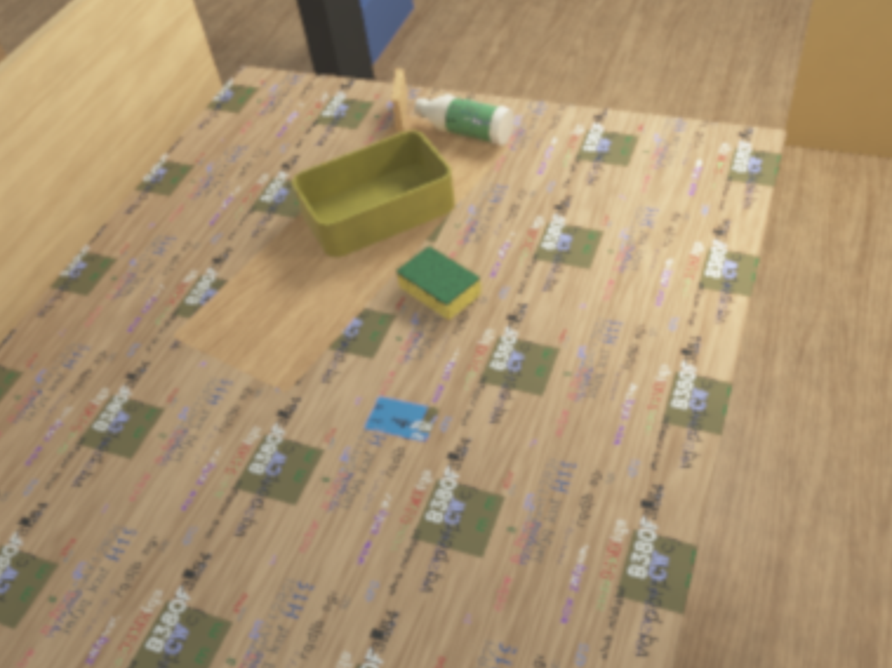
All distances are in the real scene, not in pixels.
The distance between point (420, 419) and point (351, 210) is 17.2 in.
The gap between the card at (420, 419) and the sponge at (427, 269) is 5.9 in.
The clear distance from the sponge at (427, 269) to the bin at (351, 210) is 3.3 in.
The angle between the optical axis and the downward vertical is 42 deg.
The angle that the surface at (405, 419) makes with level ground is 0 deg.
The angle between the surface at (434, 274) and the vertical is 90 deg.
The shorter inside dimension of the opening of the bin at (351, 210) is 5.4 in.
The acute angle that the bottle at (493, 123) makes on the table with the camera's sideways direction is 28 deg.
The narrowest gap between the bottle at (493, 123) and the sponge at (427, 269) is 10.8 in.
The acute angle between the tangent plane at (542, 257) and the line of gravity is 90 deg.
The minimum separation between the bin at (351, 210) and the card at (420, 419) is 11.2 in.
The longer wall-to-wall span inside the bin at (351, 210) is 8.5 in.
